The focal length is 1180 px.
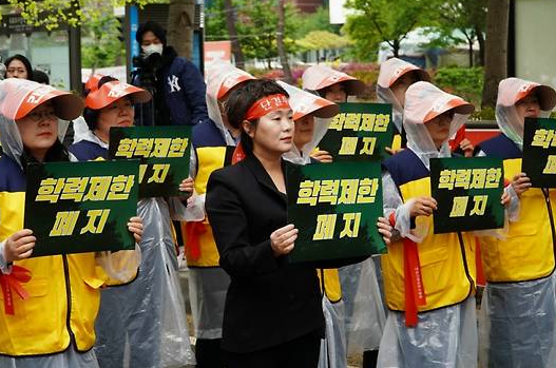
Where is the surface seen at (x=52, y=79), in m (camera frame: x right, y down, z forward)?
(-4.53, -2.10, 23.59)

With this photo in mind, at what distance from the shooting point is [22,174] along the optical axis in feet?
14.9

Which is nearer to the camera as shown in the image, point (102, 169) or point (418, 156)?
point (102, 169)

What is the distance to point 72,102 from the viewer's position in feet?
15.4

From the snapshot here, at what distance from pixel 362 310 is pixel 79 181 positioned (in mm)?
2810

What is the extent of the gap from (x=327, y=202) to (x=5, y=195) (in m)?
1.22

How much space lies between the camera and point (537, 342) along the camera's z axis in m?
5.95

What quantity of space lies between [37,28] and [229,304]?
63.1 feet

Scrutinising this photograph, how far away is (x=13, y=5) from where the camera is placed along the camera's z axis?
75.6 feet

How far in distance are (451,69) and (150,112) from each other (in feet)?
89.8

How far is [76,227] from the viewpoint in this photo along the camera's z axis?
14.2ft

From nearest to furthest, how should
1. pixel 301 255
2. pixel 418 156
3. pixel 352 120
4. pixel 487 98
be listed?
1. pixel 301 255
2. pixel 418 156
3. pixel 352 120
4. pixel 487 98

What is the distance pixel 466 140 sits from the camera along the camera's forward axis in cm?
683

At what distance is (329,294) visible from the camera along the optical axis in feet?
17.8

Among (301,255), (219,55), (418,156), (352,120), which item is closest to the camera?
(301,255)

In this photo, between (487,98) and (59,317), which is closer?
(59,317)

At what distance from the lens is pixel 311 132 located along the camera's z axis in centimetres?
562

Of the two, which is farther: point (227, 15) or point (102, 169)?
point (227, 15)

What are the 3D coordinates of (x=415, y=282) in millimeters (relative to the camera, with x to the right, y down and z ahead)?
(635, 454, 5435)

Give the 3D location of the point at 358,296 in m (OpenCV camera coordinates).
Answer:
(0.46, 0.65, 6.79)

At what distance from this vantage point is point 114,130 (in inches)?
230

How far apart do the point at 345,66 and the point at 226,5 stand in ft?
22.8

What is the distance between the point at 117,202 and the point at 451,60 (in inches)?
1767
